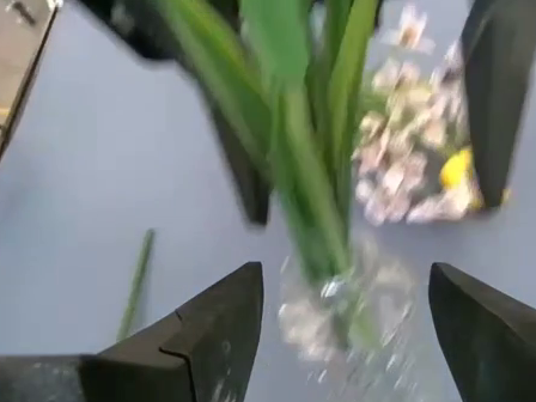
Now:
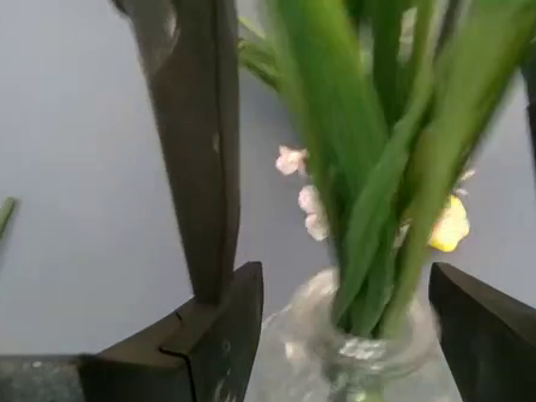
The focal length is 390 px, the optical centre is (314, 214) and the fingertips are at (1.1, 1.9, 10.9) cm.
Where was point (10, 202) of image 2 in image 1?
[149, 234]
